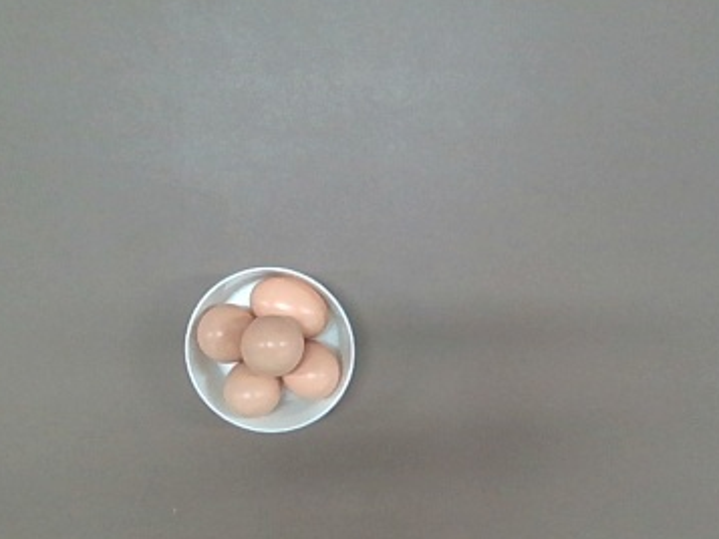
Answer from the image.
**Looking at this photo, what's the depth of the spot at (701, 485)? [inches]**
~23.7 inches

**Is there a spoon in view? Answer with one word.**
No

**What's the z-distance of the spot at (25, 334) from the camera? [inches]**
~23.3 inches

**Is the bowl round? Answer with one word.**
Yes

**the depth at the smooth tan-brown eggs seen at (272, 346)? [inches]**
~20.7 inches

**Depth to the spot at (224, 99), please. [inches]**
~22.7 inches

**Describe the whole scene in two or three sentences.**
A round white bowl holding five brown eggs sits on a plain grey-brown surface, seen from above. One egg rests on top in the middle of the others. The rest of the surface is empty, with some soft shadows across it.

